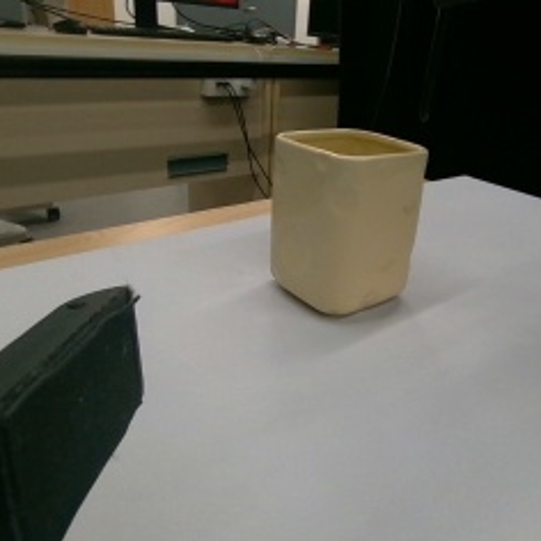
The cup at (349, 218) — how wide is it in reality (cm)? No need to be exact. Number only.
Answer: 10
